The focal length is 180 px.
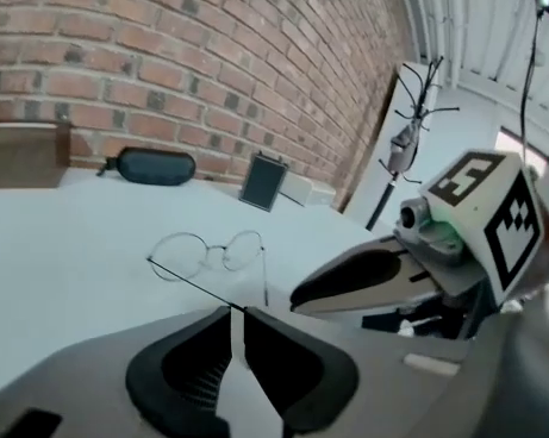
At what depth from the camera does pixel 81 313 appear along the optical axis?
0.08m

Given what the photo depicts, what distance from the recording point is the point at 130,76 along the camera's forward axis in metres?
0.23

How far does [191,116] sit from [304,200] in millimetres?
444

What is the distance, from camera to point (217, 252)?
0.22 metres

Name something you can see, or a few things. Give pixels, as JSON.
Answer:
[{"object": "glasses", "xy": [210, 252]}]

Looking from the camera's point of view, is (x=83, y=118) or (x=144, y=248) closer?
(x=144, y=248)

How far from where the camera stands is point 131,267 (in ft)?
0.45

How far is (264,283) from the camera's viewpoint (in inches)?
8.37

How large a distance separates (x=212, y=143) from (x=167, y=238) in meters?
0.35

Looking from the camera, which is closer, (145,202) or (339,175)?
(145,202)

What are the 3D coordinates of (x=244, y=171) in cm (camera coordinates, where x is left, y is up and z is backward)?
(9.7, 16.0, -58.9)

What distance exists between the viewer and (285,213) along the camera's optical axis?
1.604ft

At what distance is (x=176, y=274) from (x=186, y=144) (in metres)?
0.36

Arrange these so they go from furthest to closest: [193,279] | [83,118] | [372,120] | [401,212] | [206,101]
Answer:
[372,120]
[206,101]
[83,118]
[193,279]
[401,212]

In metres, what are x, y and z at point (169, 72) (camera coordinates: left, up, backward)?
(0.211, 0.325, -0.281)

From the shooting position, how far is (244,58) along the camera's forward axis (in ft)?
1.25

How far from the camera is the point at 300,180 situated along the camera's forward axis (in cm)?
64.4

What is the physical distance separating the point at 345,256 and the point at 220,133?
17.71 inches
